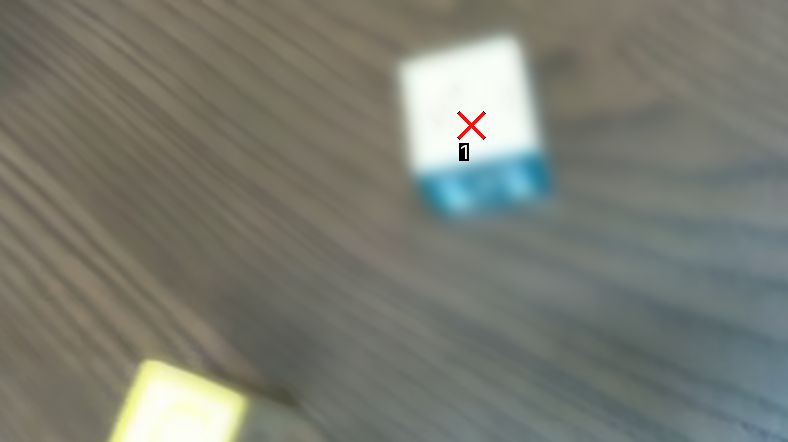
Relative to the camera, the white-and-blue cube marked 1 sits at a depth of 19.4 cm.
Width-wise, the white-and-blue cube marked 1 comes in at 3.1 cm.
